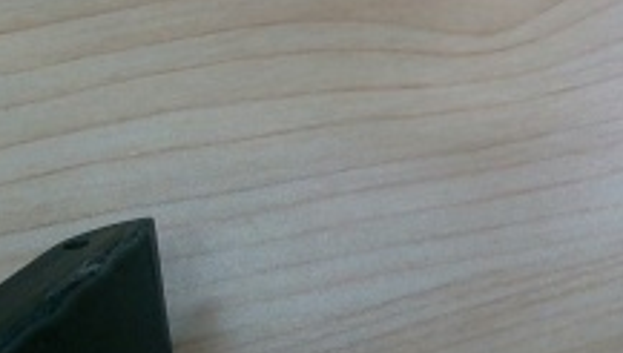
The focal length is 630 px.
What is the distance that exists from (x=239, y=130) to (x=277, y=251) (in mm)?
25

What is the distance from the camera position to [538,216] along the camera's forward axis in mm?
102

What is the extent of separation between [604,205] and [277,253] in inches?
2.24

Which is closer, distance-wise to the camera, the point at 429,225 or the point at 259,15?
the point at 429,225

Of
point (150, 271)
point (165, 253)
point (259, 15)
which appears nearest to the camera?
point (150, 271)

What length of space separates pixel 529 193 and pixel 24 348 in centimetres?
7.8

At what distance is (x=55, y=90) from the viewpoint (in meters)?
0.129

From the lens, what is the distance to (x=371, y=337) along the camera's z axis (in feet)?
0.321

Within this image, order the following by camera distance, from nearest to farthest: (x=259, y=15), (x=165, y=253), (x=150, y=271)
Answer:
(x=150, y=271) → (x=165, y=253) → (x=259, y=15)

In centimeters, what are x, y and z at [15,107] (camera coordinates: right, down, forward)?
(-5.4, -1.2, 12.8)

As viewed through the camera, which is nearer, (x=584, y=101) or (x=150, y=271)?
(x=150, y=271)

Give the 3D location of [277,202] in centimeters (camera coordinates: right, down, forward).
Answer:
(-0.6, 0.5, 11.1)

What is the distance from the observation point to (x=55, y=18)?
137 millimetres

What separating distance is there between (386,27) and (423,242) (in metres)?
0.046

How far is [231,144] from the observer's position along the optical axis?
0.117 meters

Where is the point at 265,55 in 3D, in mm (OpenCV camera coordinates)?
(-8, -23, 126)

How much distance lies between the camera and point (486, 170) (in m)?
0.108

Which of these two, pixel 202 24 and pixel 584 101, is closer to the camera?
pixel 584 101

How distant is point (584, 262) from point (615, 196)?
14mm

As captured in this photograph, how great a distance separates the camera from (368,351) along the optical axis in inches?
3.81

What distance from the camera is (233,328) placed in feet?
0.334

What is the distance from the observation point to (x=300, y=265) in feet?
0.344
